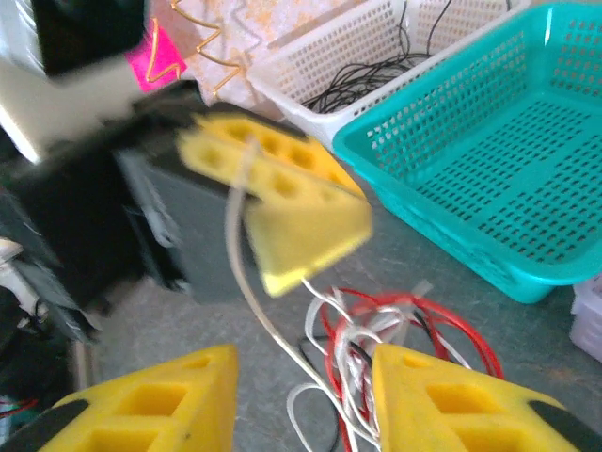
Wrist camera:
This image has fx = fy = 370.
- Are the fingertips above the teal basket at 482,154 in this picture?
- nope
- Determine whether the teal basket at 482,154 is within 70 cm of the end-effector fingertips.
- yep
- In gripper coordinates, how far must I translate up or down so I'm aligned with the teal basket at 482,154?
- down 4.9 cm
